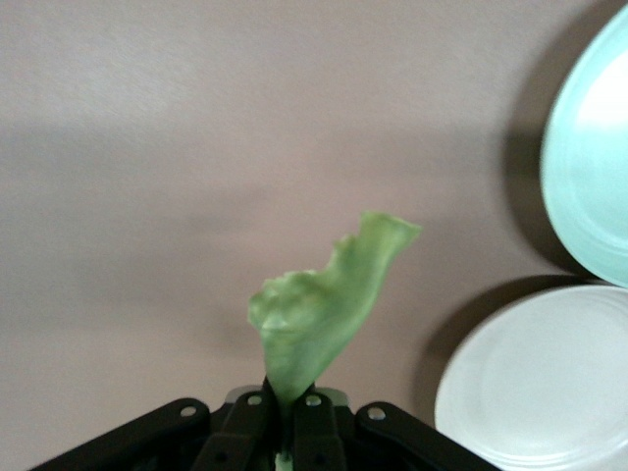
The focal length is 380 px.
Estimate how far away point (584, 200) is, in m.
0.252
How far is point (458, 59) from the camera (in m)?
0.233
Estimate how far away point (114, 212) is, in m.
0.262
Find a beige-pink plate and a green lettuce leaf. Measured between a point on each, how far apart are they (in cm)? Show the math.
Beige-pink plate: at (540, 383), depth ≈ 30.1 cm
Green lettuce leaf: at (324, 309), depth ≈ 12.1 cm
Difference across the image ≈ 19.8 cm
Depth difference = 30.1 - 12.1 = 18.0 cm
Total distance = sqrt(difference across the image^2 + depth difference^2) = sqrt(19.8^2 + 18.0^2) = 26.8 cm
